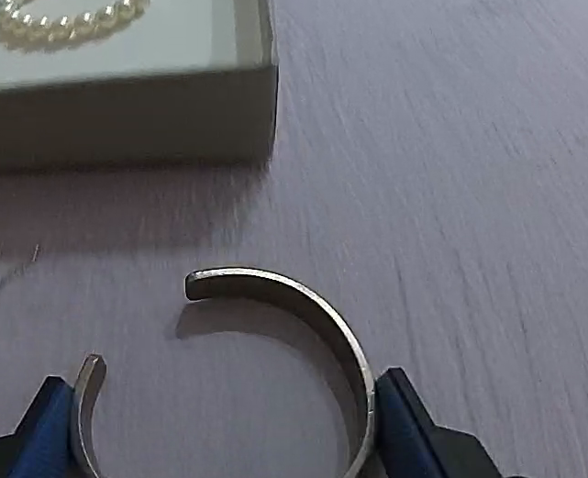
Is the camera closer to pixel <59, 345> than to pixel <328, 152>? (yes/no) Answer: yes
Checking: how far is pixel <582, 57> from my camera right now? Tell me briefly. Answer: 0.234 m, roughly.
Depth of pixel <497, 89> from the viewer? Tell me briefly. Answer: Roughly 0.207 m from the viewpoint.
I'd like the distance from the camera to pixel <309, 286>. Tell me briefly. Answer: 0.145 m.
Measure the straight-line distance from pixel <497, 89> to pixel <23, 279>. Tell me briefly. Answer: About 0.181 m.
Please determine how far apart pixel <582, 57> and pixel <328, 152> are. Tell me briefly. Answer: Approximately 0.151 m.
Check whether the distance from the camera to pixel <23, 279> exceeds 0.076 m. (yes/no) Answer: yes
